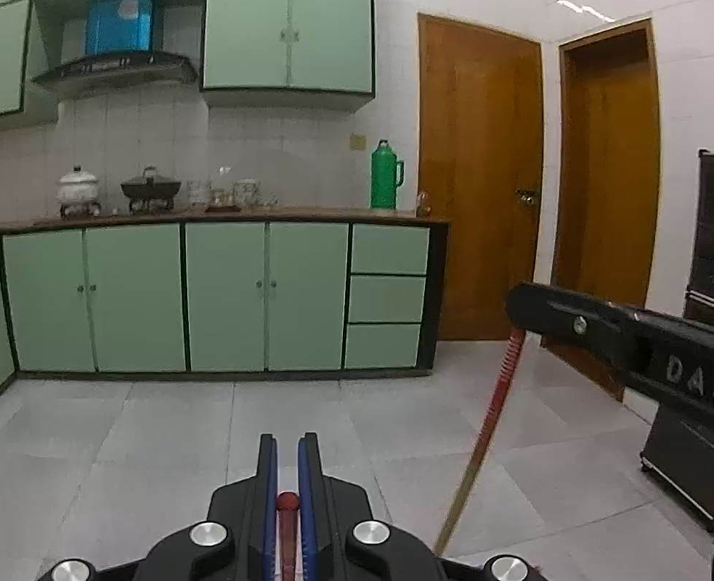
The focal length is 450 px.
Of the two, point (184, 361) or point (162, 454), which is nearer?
point (162, 454)

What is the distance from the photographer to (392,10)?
226.4 centimetres

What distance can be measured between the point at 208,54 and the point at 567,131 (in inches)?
84.84

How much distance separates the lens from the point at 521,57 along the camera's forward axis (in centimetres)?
250.1

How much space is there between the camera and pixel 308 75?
185.3cm

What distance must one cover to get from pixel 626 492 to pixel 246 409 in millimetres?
1583

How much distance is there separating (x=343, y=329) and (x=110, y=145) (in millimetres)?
1624

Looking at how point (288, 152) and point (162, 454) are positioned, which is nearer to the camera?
point (162, 454)

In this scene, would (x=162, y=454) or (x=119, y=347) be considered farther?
(x=119, y=347)

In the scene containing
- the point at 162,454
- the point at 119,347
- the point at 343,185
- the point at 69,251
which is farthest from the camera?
the point at 343,185

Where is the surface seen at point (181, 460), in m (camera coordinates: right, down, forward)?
(-0.598, 0.587, 1.371)

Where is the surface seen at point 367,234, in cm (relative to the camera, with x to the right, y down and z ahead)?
(5.1, -24.9, 198.4)

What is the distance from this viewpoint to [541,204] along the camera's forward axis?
2.766m

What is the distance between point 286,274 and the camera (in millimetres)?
1951

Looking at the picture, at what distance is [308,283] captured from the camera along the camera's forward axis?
1983 mm

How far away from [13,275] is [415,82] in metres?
2.390

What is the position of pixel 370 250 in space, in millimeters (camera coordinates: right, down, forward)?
(60, -179, 2002)

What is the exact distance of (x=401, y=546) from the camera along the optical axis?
2.76 inches

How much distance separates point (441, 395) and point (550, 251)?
1.349m

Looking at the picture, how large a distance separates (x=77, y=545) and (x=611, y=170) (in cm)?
306.6

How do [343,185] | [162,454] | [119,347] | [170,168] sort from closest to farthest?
1. [162,454]
2. [119,347]
3. [170,168]
4. [343,185]

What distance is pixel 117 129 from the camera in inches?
82.24

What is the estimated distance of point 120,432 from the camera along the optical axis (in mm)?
1472
